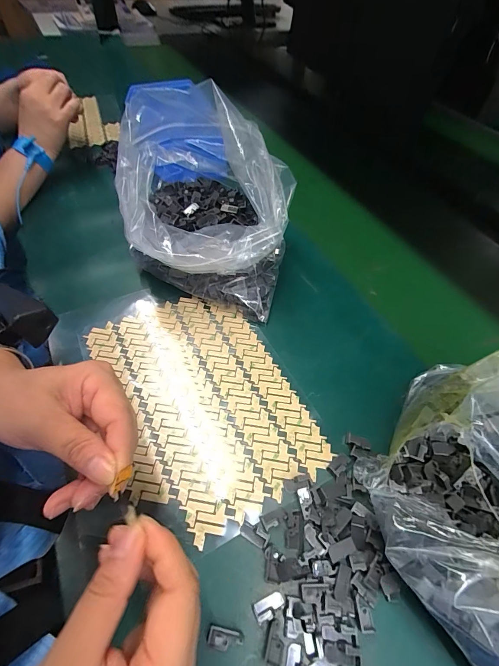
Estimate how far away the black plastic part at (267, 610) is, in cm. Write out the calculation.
Opposite edges: (254, 616), (284, 598)
Real size ≈ 2.3 cm
Size in pixels = √((284 - 254)² + (616 - 598)²) = 35 px
Focal length ≈ 320 px
Depth = focal length × real size / size in pixels = 320 × 2.3 / 35 = 21.0 cm
